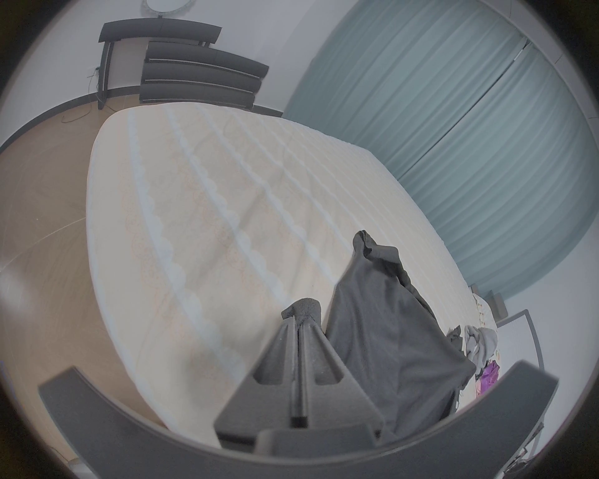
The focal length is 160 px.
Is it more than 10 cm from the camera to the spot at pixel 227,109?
yes

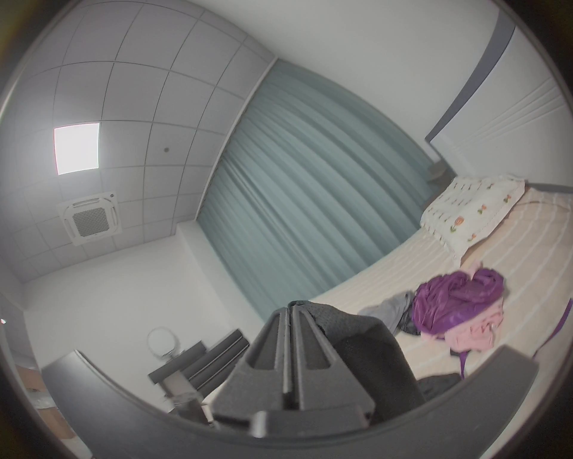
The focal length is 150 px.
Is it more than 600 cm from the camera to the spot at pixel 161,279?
no

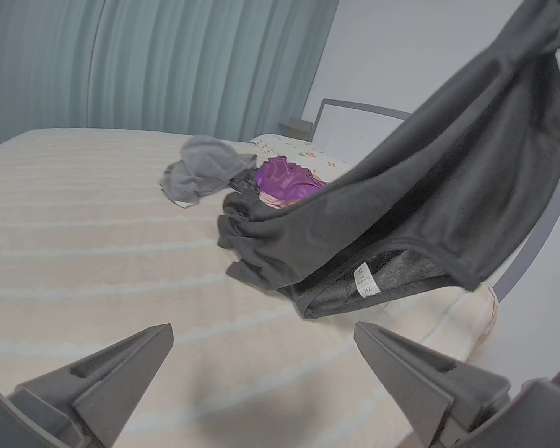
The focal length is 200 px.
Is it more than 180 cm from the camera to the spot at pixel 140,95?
no

